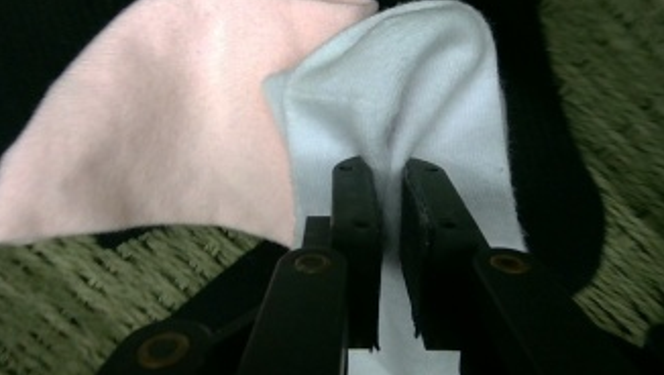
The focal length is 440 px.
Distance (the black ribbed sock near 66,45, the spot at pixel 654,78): 0.191m
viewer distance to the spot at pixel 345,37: 0.105m
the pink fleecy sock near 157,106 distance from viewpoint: 0.135m
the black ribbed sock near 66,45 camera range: 0.139m
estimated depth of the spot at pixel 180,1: 0.129m
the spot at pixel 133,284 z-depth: 0.174m
